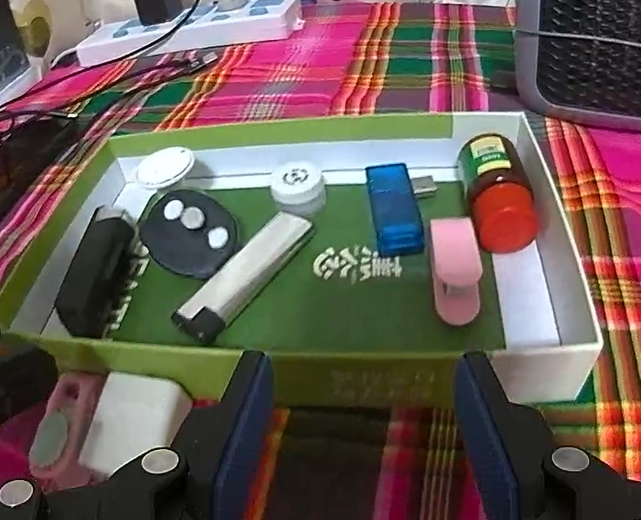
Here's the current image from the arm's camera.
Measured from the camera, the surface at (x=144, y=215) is 276 mm away.
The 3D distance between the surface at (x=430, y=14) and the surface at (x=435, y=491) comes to 464 mm.
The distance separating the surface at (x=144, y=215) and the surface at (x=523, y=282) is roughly 205 mm.
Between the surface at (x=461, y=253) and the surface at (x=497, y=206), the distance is 31 mm.
